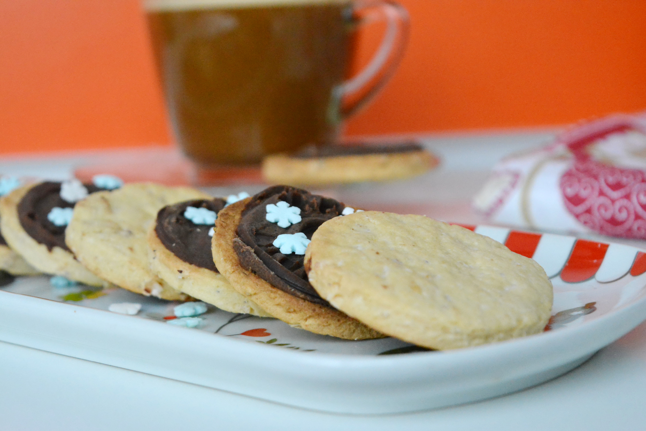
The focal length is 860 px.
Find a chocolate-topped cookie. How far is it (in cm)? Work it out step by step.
Pixel: (349, 163)
Endpoints: (262, 170), (437, 158)
Span in pixels = sqrt((437 - 262)^2 + (170 - 158)^2) = 175 px
Physical span: about 6.5 cm
Distance = focal length * physical span / span in pixels = 860 * 6.5 / 175 = 31.9 cm
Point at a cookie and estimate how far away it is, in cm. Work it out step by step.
Pixel: (427, 281)
Endpoints: (307, 252), (551, 308)
Span in pixels = sqrt((551 - 307)^2 + (308 - 252)^2) = 250 px
Physical span: about 5.5 cm
Distance = focal length * physical span / span in pixels = 860 * 5.5 / 250 = 18.9 cm
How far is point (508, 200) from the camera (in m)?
0.31
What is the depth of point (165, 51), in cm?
34.9
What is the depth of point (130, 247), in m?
0.23
